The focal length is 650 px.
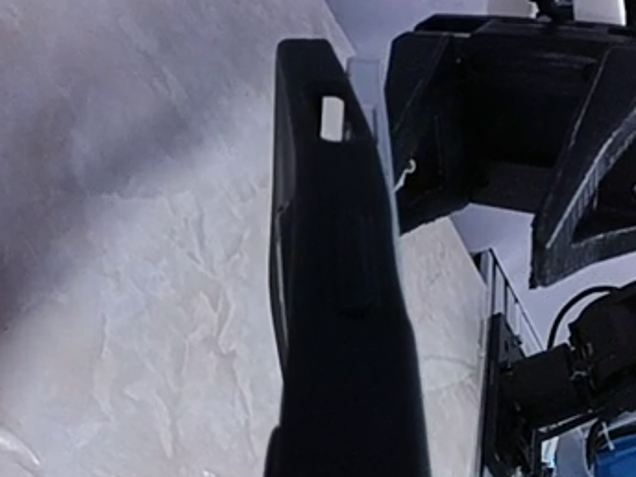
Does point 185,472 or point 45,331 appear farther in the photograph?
point 185,472

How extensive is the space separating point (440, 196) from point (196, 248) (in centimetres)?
10.3

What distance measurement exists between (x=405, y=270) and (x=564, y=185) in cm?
30.1

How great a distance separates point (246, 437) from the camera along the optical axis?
9.40 inches

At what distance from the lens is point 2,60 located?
0.20 metres

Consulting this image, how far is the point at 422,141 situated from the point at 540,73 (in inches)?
1.74

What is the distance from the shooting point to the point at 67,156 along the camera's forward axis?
21.5 cm

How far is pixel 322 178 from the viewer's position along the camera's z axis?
0.08 m

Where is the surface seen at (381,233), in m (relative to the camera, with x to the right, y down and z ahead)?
(0.007, -0.001, 0.072)

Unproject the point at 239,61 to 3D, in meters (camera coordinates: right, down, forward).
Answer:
(-0.045, -0.100, 0.361)

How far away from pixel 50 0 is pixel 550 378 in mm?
437

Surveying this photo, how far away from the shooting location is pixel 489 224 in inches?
27.18

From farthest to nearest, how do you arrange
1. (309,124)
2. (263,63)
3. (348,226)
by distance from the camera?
(263,63), (309,124), (348,226)

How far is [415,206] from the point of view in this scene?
8.08 inches

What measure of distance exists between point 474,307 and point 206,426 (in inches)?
15.21

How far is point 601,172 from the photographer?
0.538ft

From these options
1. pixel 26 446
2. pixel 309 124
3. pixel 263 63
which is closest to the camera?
pixel 309 124

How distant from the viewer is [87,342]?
0.19 meters

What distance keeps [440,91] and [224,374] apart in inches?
5.11

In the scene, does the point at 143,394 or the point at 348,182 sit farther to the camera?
the point at 143,394

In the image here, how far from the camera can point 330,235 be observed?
0.07 metres

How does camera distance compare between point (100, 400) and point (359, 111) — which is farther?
point (100, 400)

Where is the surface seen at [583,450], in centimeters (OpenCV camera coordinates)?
(32.2, 26.3, 72.9)
